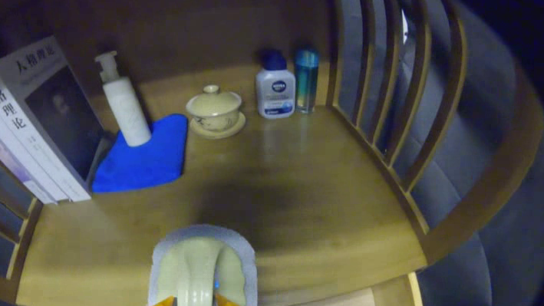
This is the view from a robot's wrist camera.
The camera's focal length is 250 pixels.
dist the spot at pixel 332,294 to the spot at pixel 56,202 (millimetres): 403
dist the spot at pixel 242,145 to the spot at pixel 274,146 (millimetres): 49
the spot at pixel 93,200 to the spot at pixel 279,87 straight line (millimetres): 344
